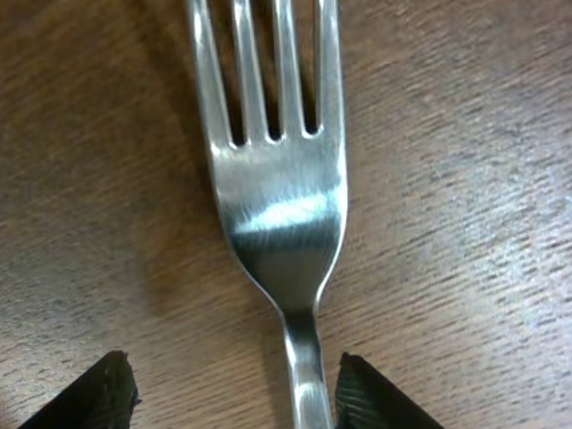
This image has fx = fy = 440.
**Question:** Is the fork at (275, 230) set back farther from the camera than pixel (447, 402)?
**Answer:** nope

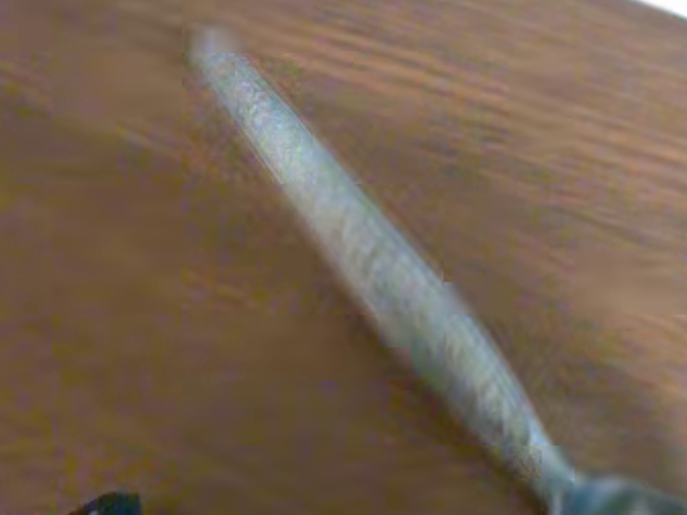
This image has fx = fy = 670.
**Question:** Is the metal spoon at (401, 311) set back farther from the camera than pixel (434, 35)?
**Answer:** nope

